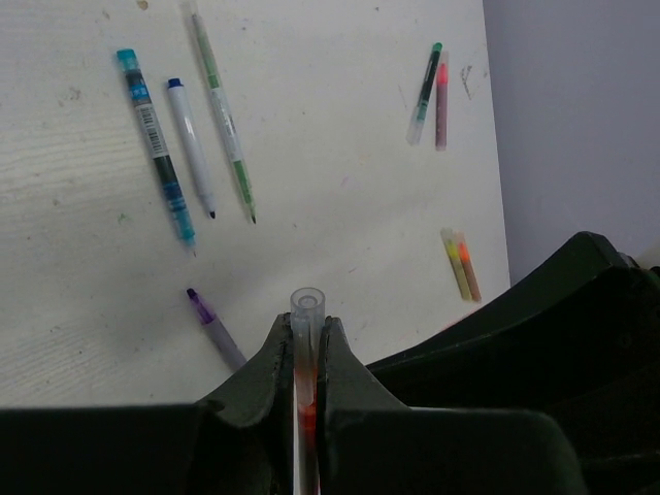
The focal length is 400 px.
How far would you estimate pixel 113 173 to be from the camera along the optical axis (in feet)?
0.729

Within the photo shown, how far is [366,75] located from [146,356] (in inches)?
12.18

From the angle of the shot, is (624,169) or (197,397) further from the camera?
(624,169)

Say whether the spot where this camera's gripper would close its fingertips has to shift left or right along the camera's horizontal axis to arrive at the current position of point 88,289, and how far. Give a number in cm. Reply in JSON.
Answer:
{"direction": "left", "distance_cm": 12.5}

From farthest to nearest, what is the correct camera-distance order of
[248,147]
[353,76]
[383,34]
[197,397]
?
[383,34], [353,76], [248,147], [197,397]

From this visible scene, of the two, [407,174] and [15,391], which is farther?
[407,174]

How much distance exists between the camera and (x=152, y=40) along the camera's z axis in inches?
9.26

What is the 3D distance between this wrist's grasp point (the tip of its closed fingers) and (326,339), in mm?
36

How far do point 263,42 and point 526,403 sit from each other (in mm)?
286

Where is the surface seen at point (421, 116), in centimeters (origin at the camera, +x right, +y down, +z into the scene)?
(9.5, -15.1, 45.0)

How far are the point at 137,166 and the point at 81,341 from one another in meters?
0.101

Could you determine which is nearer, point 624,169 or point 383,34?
point 383,34

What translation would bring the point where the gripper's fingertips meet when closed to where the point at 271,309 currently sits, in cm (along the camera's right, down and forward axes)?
(-4.2, 2.1, 16.0)

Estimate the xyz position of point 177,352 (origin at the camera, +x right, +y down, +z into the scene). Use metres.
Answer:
(-0.100, 0.064, 0.252)

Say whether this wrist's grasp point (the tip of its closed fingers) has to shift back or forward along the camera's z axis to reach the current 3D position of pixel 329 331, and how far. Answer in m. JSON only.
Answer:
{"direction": "back", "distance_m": 0.028}

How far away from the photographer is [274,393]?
0.253ft

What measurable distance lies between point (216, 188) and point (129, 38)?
97 mm

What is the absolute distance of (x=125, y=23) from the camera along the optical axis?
0.734ft

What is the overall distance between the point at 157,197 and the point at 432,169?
1.108 ft

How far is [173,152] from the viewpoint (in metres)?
0.247

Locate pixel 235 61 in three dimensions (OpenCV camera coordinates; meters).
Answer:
(-0.070, -0.132, 0.278)

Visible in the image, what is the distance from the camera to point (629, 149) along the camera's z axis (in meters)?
0.566

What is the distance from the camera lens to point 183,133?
9.75 inches

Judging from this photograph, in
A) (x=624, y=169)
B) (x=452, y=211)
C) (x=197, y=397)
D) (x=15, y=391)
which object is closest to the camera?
(x=15, y=391)

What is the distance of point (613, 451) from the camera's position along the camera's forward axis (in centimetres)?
12.8

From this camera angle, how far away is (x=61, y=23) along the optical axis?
20.1 cm

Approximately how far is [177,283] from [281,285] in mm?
85
